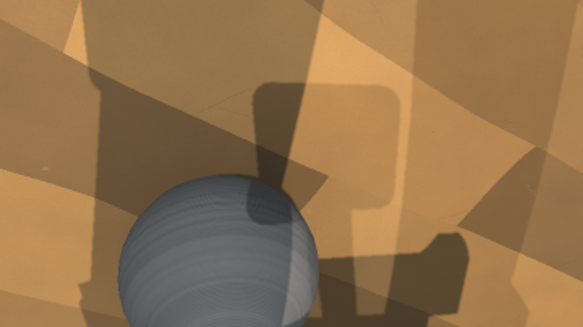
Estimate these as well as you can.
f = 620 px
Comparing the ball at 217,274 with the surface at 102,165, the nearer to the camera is the ball at 217,274.
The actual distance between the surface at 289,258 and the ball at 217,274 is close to 0.023m.
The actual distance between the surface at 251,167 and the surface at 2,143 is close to 0.081m.
